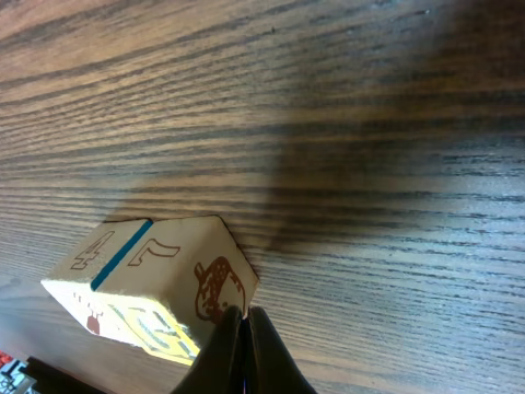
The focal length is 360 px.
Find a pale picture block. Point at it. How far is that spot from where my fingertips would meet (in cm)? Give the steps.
Where the fingertips would meet: at (242, 326), depth: about 9.5 cm
Pale picture block: at (184, 275), depth: about 8.8 cm
Ahead = object depth - fingertip depth = 8.8 - 9.5 = -0.7 cm
Right of the fingertips: about -1.4 cm
Down from the fingertips: about -1.5 cm
Straight-line distance = sqrt(ahead^2 + right^2 + down^2) = sqrt((-0.7)^2 + (-1.4)^2 + (-1.5)^2) = 2.2 cm
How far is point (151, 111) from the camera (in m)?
0.088
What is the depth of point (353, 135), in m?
0.068
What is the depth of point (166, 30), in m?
0.072
